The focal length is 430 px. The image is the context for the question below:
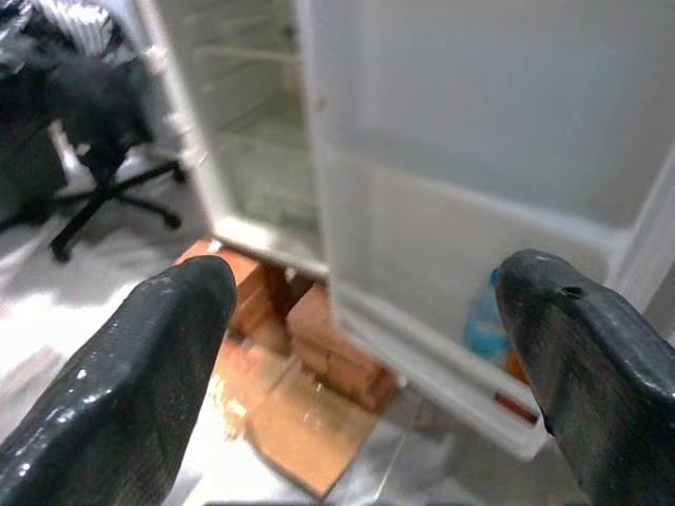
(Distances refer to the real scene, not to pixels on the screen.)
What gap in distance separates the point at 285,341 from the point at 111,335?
1030mm

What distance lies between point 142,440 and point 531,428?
22.52 inches

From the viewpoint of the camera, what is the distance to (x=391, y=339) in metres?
0.639

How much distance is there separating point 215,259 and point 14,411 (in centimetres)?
120.2

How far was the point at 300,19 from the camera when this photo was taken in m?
0.441

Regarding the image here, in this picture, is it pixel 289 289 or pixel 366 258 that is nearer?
pixel 366 258

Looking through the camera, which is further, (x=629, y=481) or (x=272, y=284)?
(x=272, y=284)

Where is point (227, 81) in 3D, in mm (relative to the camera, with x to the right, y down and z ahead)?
(-244, -364, 912)

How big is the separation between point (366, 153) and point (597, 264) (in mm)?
266

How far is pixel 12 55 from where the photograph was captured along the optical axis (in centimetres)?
105.8

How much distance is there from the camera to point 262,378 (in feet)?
3.258

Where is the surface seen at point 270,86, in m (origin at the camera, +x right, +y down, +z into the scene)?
(-0.169, -0.395, 1.022)

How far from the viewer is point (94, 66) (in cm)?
114.5

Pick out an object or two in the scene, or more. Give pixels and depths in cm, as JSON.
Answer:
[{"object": "bottle", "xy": [488, 322], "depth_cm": 53.1}]

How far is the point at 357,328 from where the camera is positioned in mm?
692

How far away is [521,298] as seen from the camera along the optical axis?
0.298 feet

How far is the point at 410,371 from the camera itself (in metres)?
0.634

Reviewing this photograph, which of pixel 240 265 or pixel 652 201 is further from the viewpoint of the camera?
pixel 240 265
